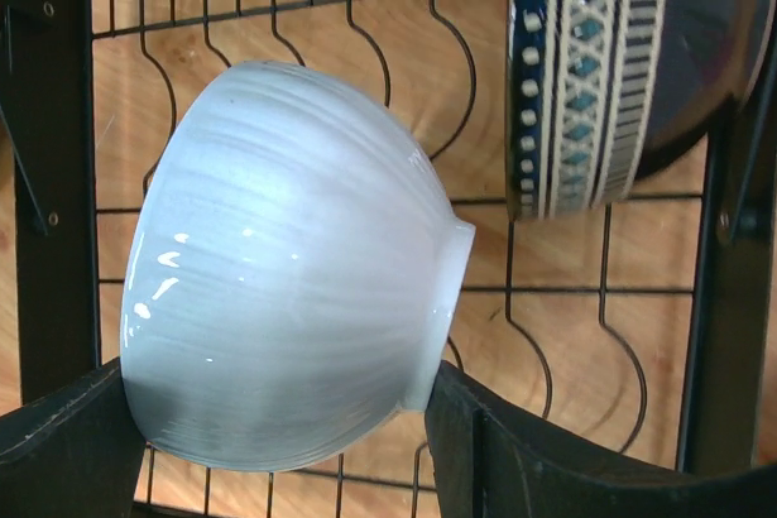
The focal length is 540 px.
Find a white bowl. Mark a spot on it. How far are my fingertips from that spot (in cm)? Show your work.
Where the fingertips would meet: pixel (287, 366), depth ≈ 14.9 cm
White bowl: pixel (284, 267), depth ≈ 10.6 cm
Forward = object depth - fingertip depth = 10.6 - 14.9 = -4.3 cm
Right of the fingertips ≈ 0.1 cm
Down from the fingertips ≈ -2.4 cm
Distance = √(forward² + right² + down²) = √((-4.3)² + 0.1² + (-2.4)²) = 4.9 cm
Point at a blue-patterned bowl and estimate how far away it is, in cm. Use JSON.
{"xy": [602, 101], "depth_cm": 14.1}
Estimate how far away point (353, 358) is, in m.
0.12
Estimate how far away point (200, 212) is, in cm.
10.7
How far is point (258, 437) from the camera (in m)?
0.12
